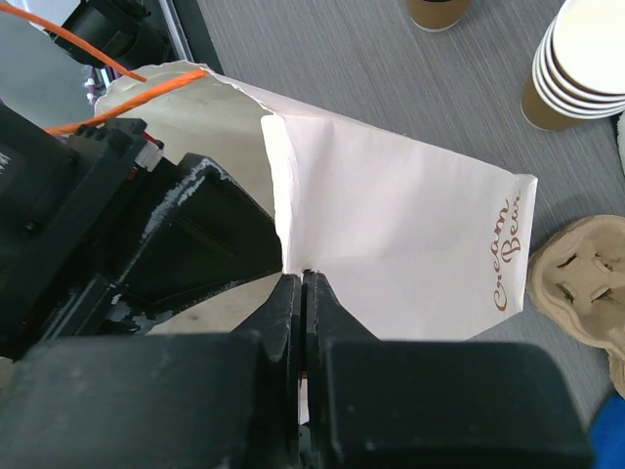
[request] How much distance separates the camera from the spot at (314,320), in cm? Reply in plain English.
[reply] The spot at (314,320) has a depth from the camera of 9.2 cm.
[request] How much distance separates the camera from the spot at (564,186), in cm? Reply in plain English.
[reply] The spot at (564,186) has a depth from the camera of 39.5 cm.
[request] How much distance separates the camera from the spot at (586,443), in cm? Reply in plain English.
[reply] The spot at (586,443) has a depth from the camera of 3.0 cm.
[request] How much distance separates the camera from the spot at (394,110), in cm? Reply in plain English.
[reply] The spot at (394,110) has a depth from the camera of 43.6 cm.
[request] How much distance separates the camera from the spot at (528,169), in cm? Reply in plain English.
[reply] The spot at (528,169) has a depth from the camera of 40.2 cm.
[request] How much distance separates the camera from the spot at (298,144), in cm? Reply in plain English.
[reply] The spot at (298,144) has a depth from the camera of 13.7 cm.
